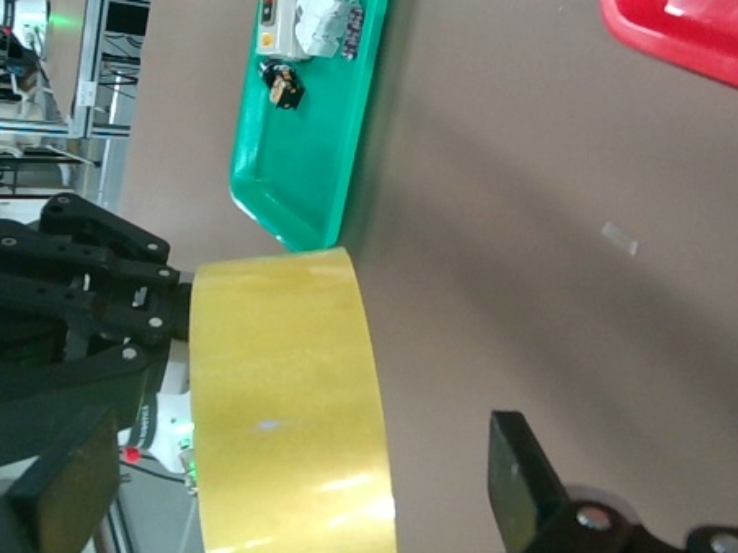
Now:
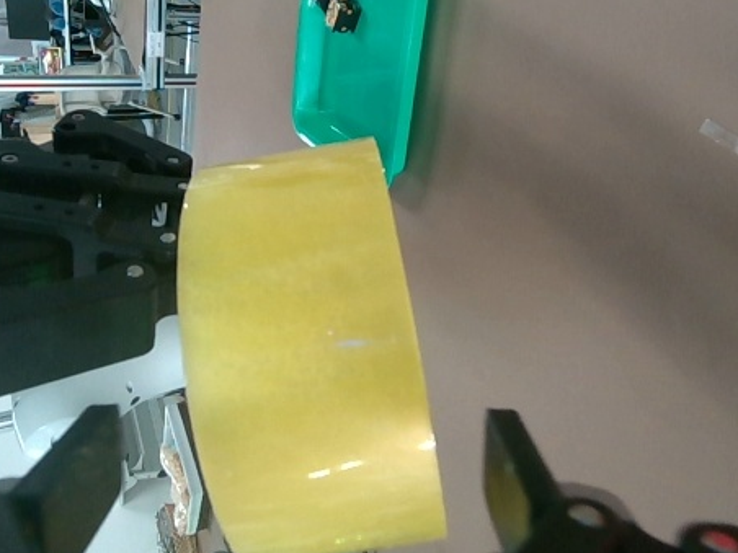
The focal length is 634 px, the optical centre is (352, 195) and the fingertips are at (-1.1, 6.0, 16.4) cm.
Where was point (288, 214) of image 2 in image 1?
[279, 314]
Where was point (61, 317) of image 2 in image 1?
[67, 394]
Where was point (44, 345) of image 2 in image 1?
[48, 420]
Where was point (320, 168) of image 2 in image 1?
[306, 279]
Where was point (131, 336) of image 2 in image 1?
[123, 413]
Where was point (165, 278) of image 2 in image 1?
[153, 359]
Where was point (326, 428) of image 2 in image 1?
[308, 500]
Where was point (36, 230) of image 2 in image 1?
[37, 312]
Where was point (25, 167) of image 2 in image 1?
[22, 250]
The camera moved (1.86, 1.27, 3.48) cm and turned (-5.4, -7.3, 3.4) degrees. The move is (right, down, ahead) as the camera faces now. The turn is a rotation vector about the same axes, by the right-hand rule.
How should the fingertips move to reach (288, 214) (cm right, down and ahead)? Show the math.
In image 1: (279, 314)
Lens distortion: small
Without the rotation = (279, 314) rotated by (5.4, 7.3, -3.4) degrees = (366, 254)
Disparity in x = 366 - 288 = 78 px
Pixels from centre = 366 - 352 = 14 px
Depth = (focal length × move right - pixels from centre × move ahead) / disparity = (634 × 1.86 - 14 × 3.48) / 78 = (1179.24 - 48.72) / 78 = 1130.52 / 78 = 14.5 cm
Right of the camera = (x - centre x) × depth / focal length = (288 - 352) × 14.5 / 634 = -1.5 cm
Down from the camera = (y - centre y) × depth / focal length = (214 - 195) × 14.5 / 634 = 0.4 cm
From the fingertips = (right, down, depth) - fingertips = (-1.5, 0.4, 14.5) - (-1.1, 6.0, 16.4) = (-0.4, -5.6, -1.9) cm
Between the fingers? no
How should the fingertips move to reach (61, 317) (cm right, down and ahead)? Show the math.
In image 1: (67, 394)
Lens distortion: small
Without the rotation = (67, 394) rotated by (5.4, 7.3, -3.4) degrees = (175, 336)
Disparity in x = 175 - 61 = 114 px
Pixels from centre = 175 - 352 = -177 px
Depth = (focal length × move right - pixels from centre × move ahead) / disparity = (634 × 1.86 - (-177) × 3.48) / 114 = (1179.24 - (-615.96)) / 114 = 1795.2 / 114 = 15.7 cm
Right of the camera = (x - centre x) × depth / focal length = (61 - 352) × 15.7 / 634 = -7.2 cm
Down from the camera = (y - centre y) × depth / focal length = (317 - 195) × 15.7 / 634 = 3.0 cm
From the fingertips = (right, down, depth) - fingertips = (-7.2, 3.0, 15.7) - (-1.1, 6.0, 16.4) = (-6.1, -3.0, -0.7) cm
Between the fingers? no
